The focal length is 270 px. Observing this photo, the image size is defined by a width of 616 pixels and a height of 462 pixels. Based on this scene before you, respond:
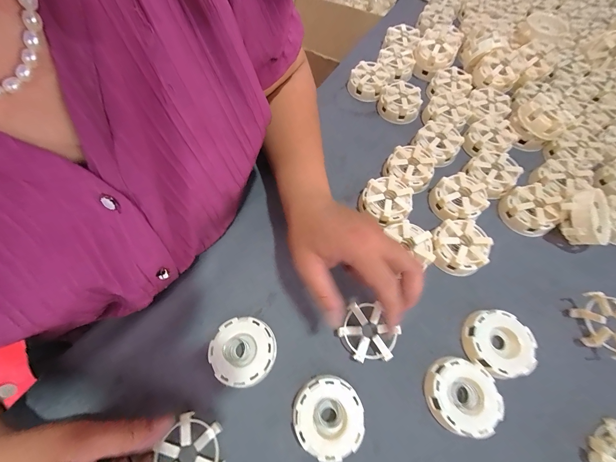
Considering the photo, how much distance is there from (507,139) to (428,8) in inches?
13.67

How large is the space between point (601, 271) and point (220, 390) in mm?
461

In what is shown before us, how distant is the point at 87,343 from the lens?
0.956 ft

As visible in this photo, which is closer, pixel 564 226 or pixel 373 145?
pixel 564 226

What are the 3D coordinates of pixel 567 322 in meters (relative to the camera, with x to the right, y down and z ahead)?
(0.296, 0.105, 0.310)

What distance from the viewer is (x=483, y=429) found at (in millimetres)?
247

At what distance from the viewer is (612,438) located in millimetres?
255

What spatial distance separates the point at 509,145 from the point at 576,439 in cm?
35.3

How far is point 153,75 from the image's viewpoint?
0.641 ft

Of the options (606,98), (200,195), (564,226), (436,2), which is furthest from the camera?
(436,2)

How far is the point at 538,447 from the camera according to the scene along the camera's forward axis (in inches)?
10.20

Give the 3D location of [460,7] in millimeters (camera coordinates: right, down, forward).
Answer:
(318, -465, 565)

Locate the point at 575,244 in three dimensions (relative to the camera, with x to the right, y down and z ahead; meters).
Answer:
(0.341, 0.017, 0.346)

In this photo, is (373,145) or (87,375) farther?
(373,145)

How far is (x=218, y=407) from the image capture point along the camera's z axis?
26.6cm

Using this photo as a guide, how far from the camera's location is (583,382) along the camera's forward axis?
28.2cm

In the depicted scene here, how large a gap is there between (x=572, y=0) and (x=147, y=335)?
3.207 ft

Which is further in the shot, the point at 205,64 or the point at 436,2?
the point at 436,2

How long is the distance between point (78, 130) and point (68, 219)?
2.54 inches

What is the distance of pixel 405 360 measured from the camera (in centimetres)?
29.1

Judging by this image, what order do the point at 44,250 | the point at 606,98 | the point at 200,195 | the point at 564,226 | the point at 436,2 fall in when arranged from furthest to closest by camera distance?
the point at 436,2 → the point at 606,98 → the point at 564,226 → the point at 200,195 → the point at 44,250

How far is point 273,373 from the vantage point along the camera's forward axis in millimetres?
284

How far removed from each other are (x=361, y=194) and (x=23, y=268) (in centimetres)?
33.0
